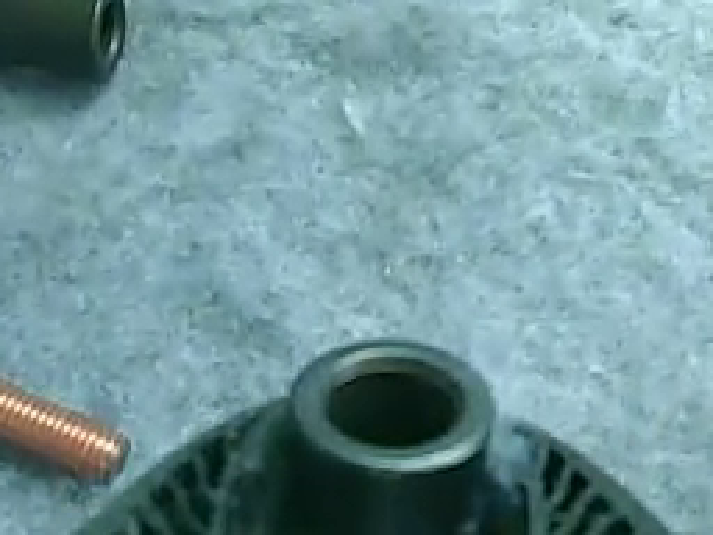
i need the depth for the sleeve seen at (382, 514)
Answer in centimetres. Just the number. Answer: 11.0
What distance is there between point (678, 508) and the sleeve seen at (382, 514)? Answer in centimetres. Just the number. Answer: 12.3
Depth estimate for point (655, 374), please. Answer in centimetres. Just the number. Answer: 22.6
